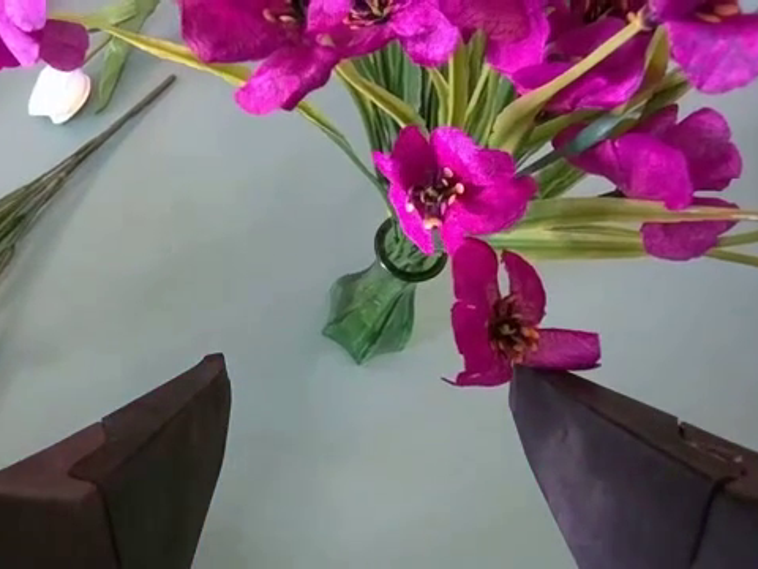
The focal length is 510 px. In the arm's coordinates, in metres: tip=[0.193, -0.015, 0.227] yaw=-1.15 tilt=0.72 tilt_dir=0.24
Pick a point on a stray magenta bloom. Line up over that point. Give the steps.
Stray magenta bloom: pixel (501, 339)
Spot straight below the gripper: (291, 446)
Error right in the image: about 0.020 m
Error up in the image: about 0.004 m
Image right, in the arm's axes = (cos(yaw), sin(yaw)) = (cos(-1.15), sin(-1.15)) = (0.408, -0.913)
Image up, in the arm's axes = (-sin(yaw), cos(yaw)) = (0.913, 0.408)
Move = error right * image right + error up * image up = 0.020 * (0.408, -0.913) + 0.004 * (0.913, 0.408) = (0.012, -0.017) m
Target = tip + move = (0.193, -0.015) + (0.012, -0.017) = (0.205, -0.032) m
Length of the move = sqrt(0.012^2 + (-0.017)^2) = 0.021 m
Lined up already (within 0.02 m)? 0.021 >= 0.02, so no
